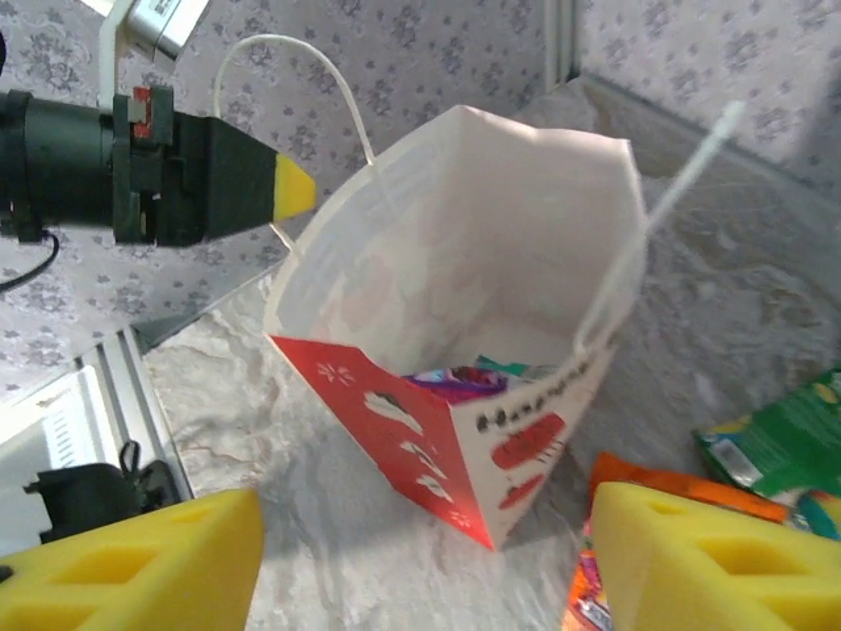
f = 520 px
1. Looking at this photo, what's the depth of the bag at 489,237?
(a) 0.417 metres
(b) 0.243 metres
(a)
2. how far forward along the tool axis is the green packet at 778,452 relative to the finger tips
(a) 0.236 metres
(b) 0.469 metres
(a)
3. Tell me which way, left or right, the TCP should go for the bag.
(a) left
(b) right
(b)
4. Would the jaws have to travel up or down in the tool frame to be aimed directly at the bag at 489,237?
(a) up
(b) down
(b)
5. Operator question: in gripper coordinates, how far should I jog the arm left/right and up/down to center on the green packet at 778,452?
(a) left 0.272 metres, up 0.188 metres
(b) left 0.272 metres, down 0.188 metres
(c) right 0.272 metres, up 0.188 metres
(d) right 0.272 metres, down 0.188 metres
(d)
